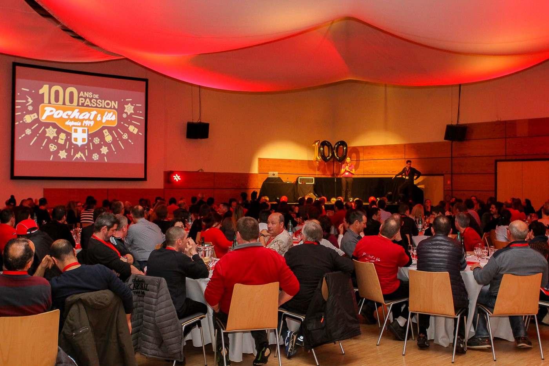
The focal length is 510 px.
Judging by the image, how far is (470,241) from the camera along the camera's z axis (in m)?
6.39

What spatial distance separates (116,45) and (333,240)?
14.3 feet

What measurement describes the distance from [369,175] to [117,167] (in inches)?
344

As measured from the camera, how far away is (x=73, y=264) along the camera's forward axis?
11.0ft

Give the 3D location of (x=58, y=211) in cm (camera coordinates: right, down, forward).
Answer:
(-271, 36, 646)

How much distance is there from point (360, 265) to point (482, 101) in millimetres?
12003

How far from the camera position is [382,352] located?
4934mm

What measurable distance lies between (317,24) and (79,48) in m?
4.77

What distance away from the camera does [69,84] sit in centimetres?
1331

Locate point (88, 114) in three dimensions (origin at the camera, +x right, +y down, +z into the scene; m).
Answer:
(-4.94, -1.82, 13.65)

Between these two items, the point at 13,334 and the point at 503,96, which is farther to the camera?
the point at 503,96

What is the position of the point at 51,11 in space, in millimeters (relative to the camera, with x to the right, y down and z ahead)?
(-3058, -2355, 7066)

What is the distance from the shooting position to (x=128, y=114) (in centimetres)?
1433

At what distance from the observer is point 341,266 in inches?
176

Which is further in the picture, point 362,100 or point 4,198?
point 362,100

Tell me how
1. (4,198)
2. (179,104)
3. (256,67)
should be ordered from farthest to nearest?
(179,104) > (4,198) > (256,67)

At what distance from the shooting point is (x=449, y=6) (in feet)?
18.8

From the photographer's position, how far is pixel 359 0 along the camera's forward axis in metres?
5.84

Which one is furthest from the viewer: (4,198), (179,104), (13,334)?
(179,104)

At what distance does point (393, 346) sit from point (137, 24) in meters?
4.81

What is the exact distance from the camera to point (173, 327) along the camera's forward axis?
393 centimetres

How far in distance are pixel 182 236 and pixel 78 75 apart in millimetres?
10716

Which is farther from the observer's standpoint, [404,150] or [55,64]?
[404,150]
